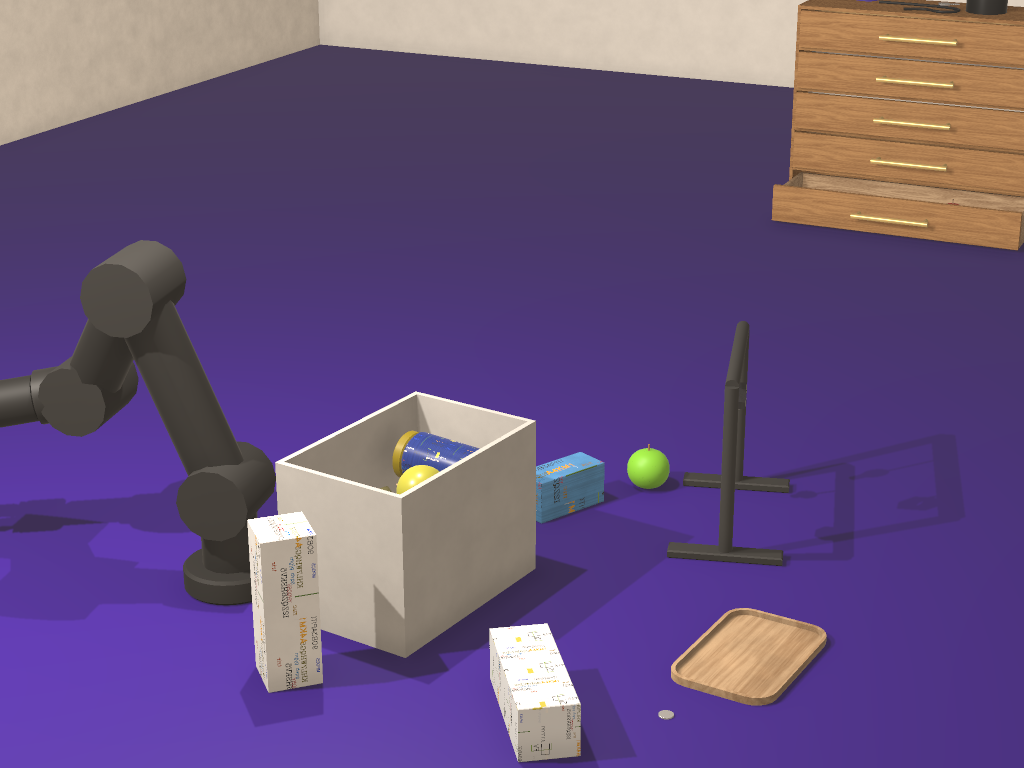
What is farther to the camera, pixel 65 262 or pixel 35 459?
pixel 65 262

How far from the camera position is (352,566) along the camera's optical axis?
231.8 cm

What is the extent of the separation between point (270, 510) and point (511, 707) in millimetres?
736

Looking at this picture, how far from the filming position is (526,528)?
8.215 feet

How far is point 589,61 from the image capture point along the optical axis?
19.106 ft

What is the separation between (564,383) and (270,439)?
0.544m

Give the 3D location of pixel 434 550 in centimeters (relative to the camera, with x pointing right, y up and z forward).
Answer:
(-9.8, -21.0, 232.1)

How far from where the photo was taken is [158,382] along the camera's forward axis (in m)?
2.378

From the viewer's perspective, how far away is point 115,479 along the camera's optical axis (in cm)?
283.6

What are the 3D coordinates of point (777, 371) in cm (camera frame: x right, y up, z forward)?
(47.1, 2.2, 327.1)

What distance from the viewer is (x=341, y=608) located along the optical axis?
235.2 centimetres

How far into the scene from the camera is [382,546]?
2278mm

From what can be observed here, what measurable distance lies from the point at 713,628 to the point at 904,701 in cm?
26.9

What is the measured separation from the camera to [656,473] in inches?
108.85

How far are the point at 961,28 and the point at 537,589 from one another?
2038 millimetres

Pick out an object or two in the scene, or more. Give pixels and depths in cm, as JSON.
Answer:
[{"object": "box", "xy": [285, 601], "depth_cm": 220.0}]

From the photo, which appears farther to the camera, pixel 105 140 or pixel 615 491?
pixel 105 140

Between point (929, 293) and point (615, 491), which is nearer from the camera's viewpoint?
point (615, 491)
